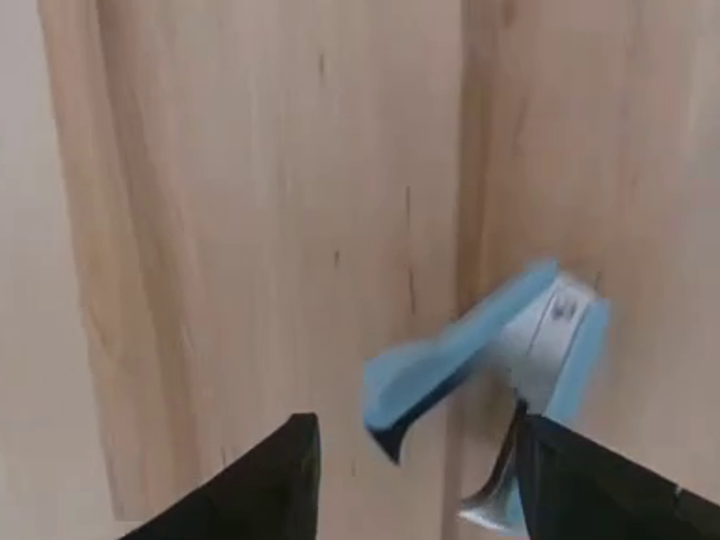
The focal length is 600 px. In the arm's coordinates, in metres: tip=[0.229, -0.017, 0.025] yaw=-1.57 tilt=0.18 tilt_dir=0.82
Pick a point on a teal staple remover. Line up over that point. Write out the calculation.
Teal staple remover: at (531, 332)
Going straight down, the gripper lands at: (429, 398)
Offset right in the picture ≈ 0.022 m
Offset up in the picture ≈ 0.015 m
Picture right, in the arm's axes = (cos(yaw), sin(yaw)) = (cos(-1.57), sin(-1.57)) = (0.001, -1.000)
Picture up, in the arm's axes = (-sin(yaw), cos(yaw)) = (1.000, 0.001)
Move = offset right · picture right + offset up · picture up = 0.022 · (0.001, -1.000) + 0.015 · (1.000, 0.001) = (0.015, -0.022) m
New position = tip + move = (0.229, -0.017) + (0.015, -0.022) = (0.244, -0.039) m
Length of the move = √(0.015² + (-0.022)²) = 0.027 m
Already lined up (within 0.02 m)? 0.027 ≥ 0.02, so no
